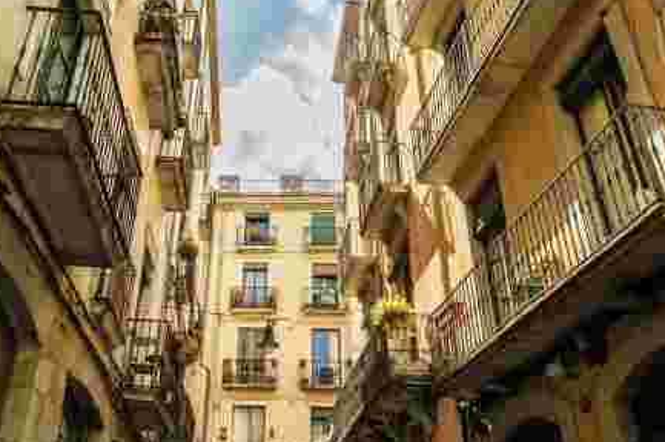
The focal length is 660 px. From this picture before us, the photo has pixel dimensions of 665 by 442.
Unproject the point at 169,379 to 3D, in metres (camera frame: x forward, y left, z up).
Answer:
(13.30, 3.21, -3.08)

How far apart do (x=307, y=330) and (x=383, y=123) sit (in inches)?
670

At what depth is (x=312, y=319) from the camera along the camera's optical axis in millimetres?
32095

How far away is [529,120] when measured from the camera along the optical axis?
912 cm

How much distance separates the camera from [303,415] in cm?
2984

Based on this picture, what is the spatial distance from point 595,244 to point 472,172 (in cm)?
437

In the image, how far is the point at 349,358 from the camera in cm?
3105

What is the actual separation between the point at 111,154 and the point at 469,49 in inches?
222

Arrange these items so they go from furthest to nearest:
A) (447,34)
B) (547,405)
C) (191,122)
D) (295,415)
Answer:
(295,415) → (191,122) → (447,34) → (547,405)

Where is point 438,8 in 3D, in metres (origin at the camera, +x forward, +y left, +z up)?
(11.97, -1.96, 3.95)

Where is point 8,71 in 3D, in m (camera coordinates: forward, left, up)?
(5.67, 2.89, 1.33)

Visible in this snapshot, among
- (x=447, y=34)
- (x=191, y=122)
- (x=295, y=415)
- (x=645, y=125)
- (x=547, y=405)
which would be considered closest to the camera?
(x=645, y=125)

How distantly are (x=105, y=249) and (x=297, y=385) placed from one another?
24.4 metres

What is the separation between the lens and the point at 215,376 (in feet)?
98.5

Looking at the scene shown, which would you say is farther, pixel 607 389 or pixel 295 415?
pixel 295 415

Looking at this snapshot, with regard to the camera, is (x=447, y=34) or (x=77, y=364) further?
(x=447, y=34)

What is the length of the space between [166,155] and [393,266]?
5797 mm

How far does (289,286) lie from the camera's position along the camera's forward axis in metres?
33.0

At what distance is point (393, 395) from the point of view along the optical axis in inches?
461

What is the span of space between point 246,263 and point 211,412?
7.45 meters

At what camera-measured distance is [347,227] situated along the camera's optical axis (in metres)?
20.3

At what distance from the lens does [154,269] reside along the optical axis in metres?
14.3

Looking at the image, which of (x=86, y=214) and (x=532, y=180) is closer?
(x=86, y=214)
